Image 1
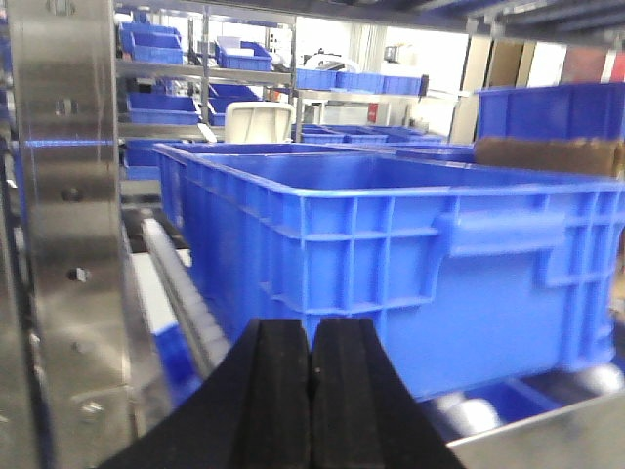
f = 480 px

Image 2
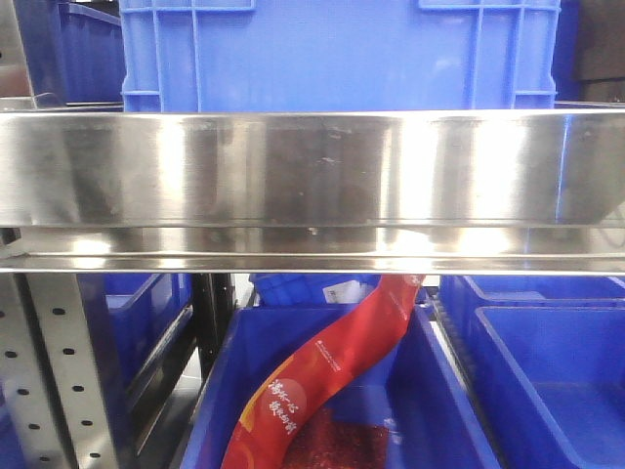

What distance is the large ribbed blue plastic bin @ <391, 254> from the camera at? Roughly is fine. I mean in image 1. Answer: 33 centimetres
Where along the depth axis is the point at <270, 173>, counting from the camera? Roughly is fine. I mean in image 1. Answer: 72 centimetres
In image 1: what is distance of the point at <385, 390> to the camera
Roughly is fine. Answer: 9 centimetres
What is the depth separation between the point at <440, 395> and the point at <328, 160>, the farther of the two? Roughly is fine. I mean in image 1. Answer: 39 centimetres
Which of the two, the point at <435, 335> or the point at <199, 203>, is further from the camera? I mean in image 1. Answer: the point at <199, 203>
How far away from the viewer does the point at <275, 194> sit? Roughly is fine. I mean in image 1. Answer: 33 centimetres
